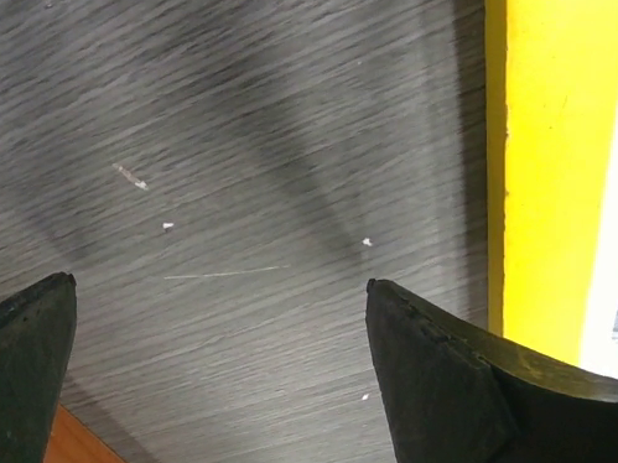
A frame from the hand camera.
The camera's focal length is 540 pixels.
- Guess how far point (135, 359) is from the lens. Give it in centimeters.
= 17.6
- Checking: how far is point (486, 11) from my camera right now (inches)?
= 4.7
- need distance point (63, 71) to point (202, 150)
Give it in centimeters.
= 3.7
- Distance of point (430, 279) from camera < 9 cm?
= no
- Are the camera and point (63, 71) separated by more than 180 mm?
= no
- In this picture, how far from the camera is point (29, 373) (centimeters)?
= 10.9
